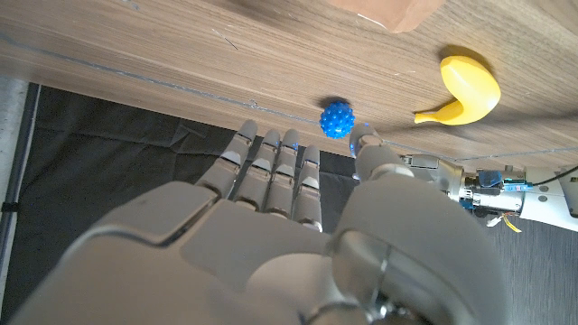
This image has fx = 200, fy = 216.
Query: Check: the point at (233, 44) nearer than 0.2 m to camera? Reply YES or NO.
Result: NO
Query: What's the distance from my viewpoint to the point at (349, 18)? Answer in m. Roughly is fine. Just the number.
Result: 0.20
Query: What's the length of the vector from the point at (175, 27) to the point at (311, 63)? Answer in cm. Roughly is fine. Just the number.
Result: 18
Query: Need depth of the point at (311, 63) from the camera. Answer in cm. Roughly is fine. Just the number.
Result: 28
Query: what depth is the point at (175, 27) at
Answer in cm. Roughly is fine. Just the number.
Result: 25
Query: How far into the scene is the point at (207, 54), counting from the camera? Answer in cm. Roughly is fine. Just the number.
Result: 29
